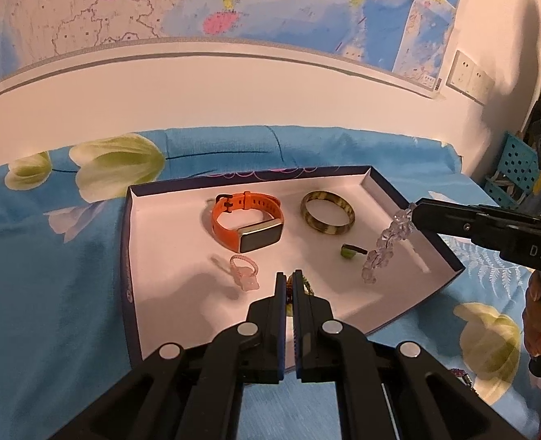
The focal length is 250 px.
Q: What is the distance between pixel (338, 59) and pixel (155, 28), measured point to point, in centimetres? Tell me briefly.
A: 23.7 centimetres or so.
Q: hey which is further back, pixel (247, 79) or pixel (376, 103)
Tell me briefly.
A: It would be pixel (376, 103).
Q: Is pixel (269, 357) at a shallower depth than pixel (155, 28)? Return a boolean.
A: true
Q: Estimate how far from the lens pixel (338, 59) is. [centimetres] Tell me briefly.
A: It's roughly 28.4 centimetres from the lens.
